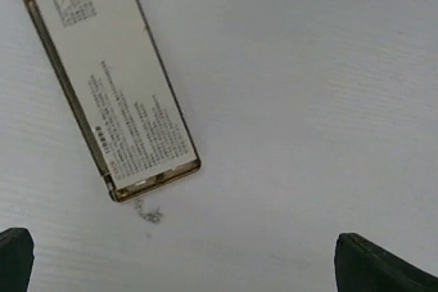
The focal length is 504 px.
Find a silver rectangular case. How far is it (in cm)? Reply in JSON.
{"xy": [104, 62], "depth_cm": 24.8}
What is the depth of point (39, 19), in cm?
24.0
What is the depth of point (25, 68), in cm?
25.4
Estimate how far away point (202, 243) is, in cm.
28.8
